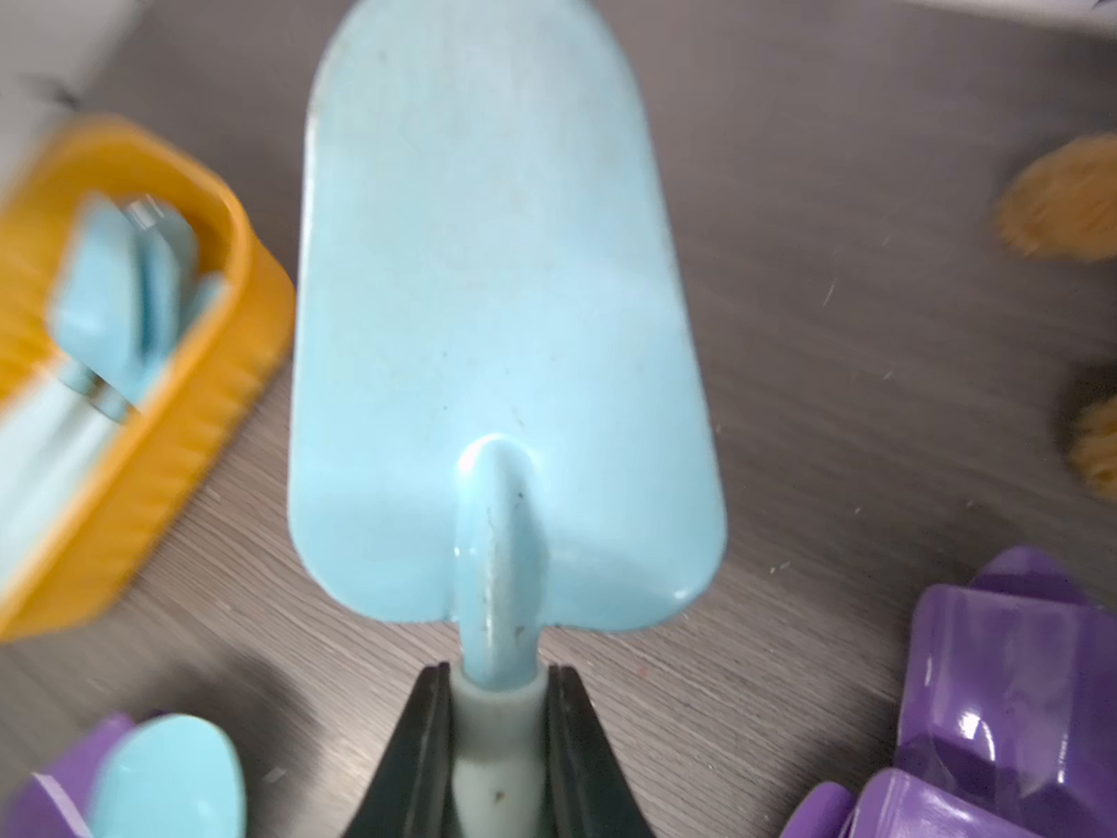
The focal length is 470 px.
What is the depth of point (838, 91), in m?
0.263
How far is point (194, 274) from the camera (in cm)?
27.8
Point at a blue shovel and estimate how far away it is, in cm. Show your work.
Pixel: (500, 290)
Opposite edges: (291, 418), (708, 418)
Apparent span = 708 - 291 = 417 px
True span ≈ 7.3 cm
Depth = focal length · true span / apparent span = 470 · 7.3 / 417 = 8.2 cm
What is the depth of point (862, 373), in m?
0.223
